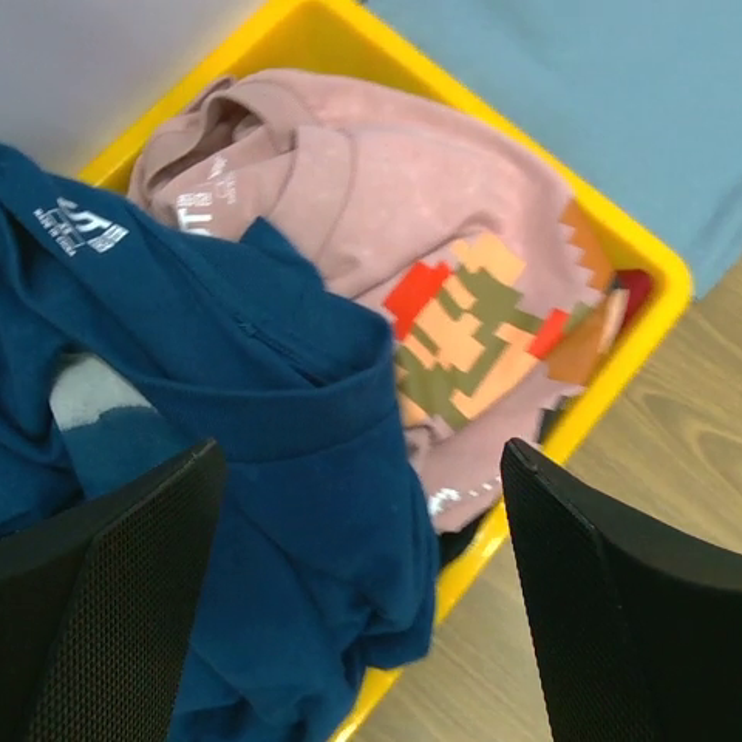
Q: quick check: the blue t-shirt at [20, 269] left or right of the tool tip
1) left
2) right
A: 1) left
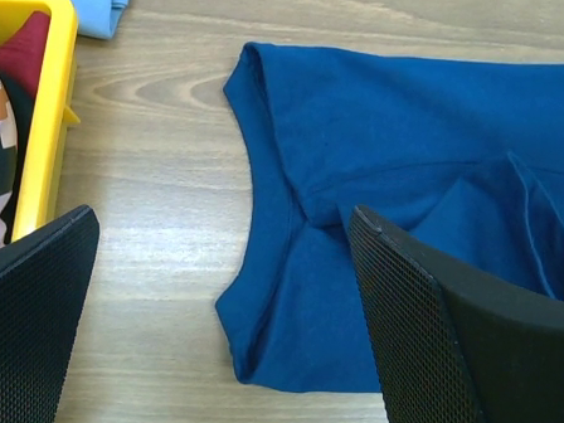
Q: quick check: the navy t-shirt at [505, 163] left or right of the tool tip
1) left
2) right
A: 2) right
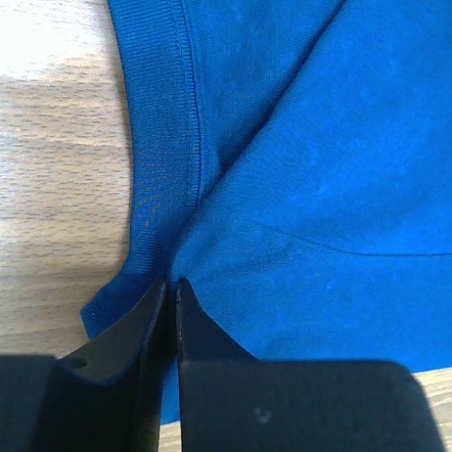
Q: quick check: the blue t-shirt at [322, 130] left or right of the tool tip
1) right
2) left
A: 1) right
